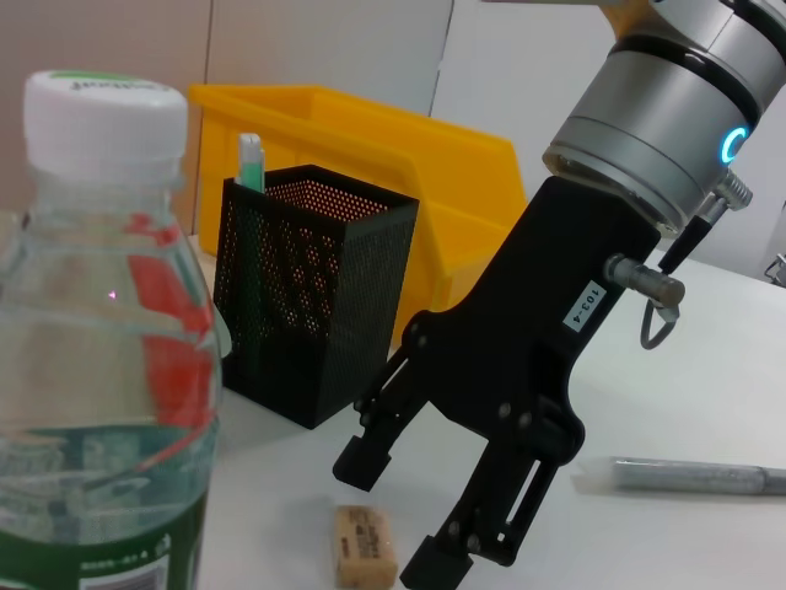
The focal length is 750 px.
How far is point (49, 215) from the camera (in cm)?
15.7
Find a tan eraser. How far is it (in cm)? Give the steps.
Location: (366, 543)
Endpoints: (334, 547), (392, 547)
Size in pixels = 392 − 334 = 58 px
Actual size ≈ 2.2 cm
Depth = focal length × actual size / size in pixels = 750 × 2.2 / 58 = 28.4 cm
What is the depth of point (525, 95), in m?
0.86
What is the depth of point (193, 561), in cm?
20.2
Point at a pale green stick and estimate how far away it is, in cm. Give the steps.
Location: (248, 161)
Endpoints: (250, 134), (250, 188)
Size in pixels = 188 − 134 = 54 px
Actual size ≈ 2.5 cm
Depth = focal length × actual size / size in pixels = 750 × 2.5 / 54 = 34.7 cm
